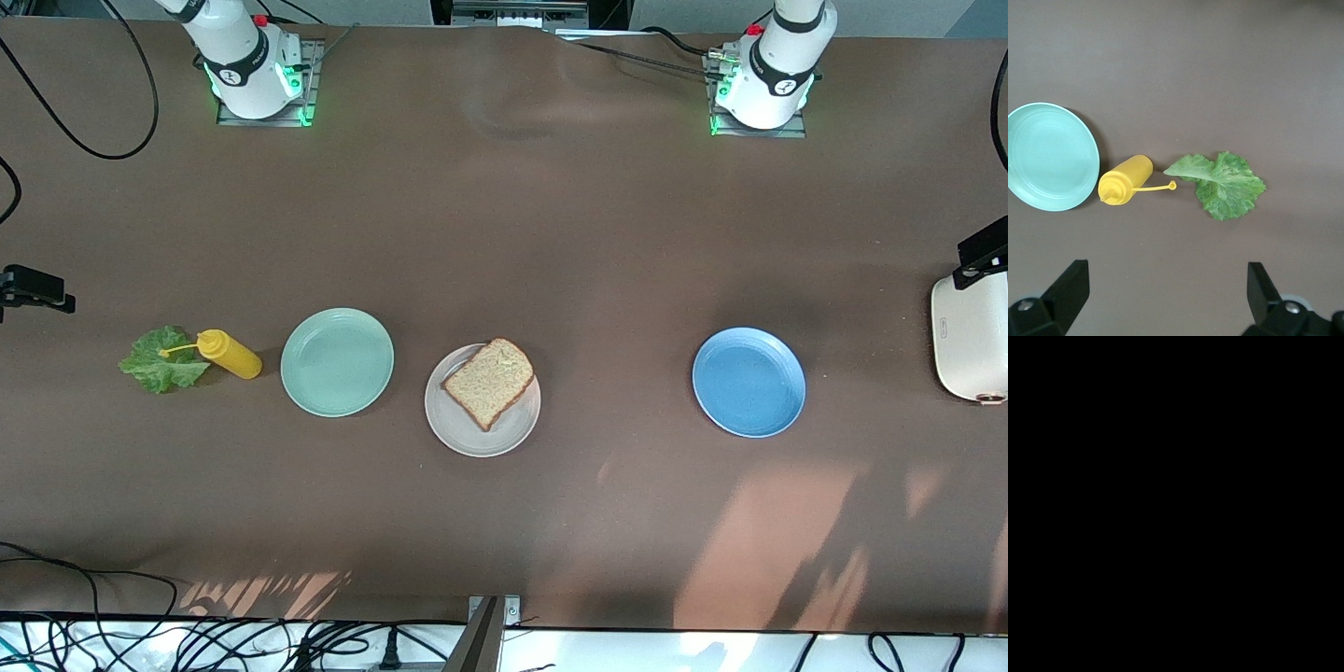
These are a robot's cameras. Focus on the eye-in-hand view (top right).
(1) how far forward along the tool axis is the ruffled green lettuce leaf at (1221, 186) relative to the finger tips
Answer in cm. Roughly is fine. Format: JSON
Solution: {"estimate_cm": 30}
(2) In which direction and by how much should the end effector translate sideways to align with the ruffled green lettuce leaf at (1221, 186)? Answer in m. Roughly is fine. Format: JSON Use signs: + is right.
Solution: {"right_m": 0.07}
